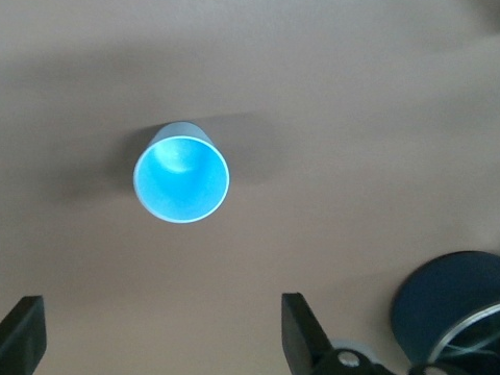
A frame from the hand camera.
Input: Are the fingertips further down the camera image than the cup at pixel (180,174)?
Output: Yes.
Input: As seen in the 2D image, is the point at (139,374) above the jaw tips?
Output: No.
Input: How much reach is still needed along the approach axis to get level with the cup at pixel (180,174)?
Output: Looking down the gripper's axis, the fingertips are behind the cup at pixel (180,174) by 9.6 in.
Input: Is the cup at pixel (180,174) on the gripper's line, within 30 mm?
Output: yes
